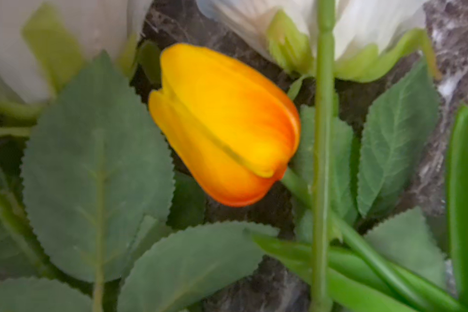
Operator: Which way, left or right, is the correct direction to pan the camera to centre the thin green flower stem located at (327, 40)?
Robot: Right.
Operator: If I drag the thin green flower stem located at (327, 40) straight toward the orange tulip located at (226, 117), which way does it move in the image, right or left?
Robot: Left.
